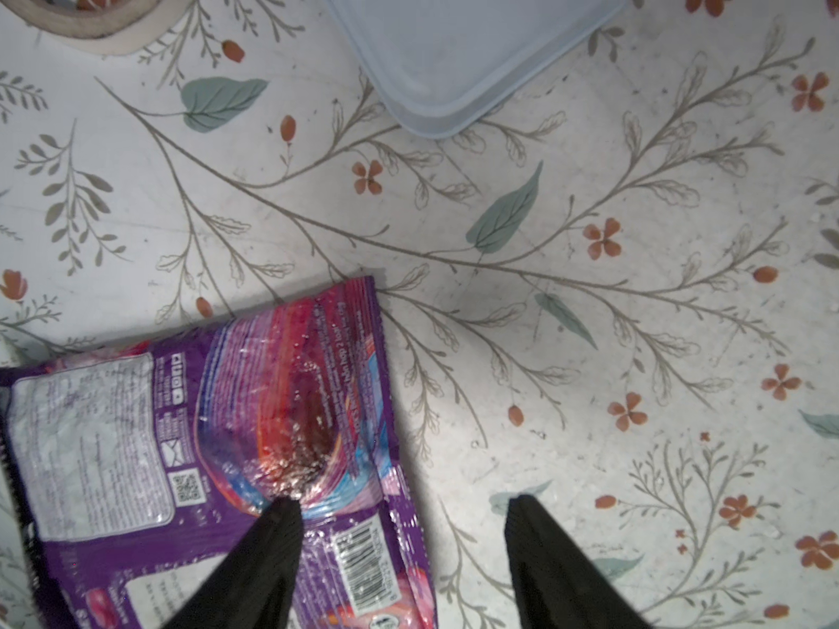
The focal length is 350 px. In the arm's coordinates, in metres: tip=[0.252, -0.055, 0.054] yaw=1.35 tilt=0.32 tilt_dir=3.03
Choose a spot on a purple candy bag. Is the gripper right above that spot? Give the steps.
Purple candy bag: pixel (152, 440)
Going straight down, the gripper lands at: (402, 443)
Offset right in the picture ≈ -0.087 m
Offset up in the picture ≈ 0.005 m
Picture right, in the arm's axes = (cos(yaw), sin(yaw)) = (cos(1.35), sin(1.35)) = (0.219, 0.976)
Picture up, in the arm's axes = (-sin(yaw), cos(yaw)) = (-0.976, 0.219)
Move = offset right · picture right + offset up · picture up = -0.087 · (0.219, 0.976) + 0.005 · (-0.976, 0.219) = (-0.024, -0.084) m
Target = tip + move = (0.252, -0.055) + (-0.024, -0.084) = (0.228, -0.139) m
Distance to move = √((-0.024)² + (-0.084)²) = 0.087 m
Lined up (within 0.02 m)? 0.087 ≥ 0.02, so no
